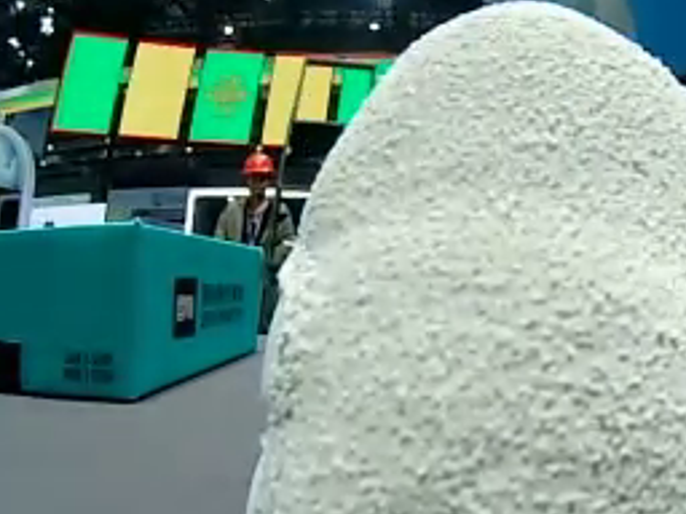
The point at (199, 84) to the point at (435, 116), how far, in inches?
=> 237 in or so.
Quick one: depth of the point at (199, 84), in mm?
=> The depth is 5614 mm.
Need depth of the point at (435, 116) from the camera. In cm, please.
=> Roughly 7 cm from the viewpoint.
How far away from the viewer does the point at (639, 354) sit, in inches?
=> About 2 in.
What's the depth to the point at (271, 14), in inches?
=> Approximately 224 in.
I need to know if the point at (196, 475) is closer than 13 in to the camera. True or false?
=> True
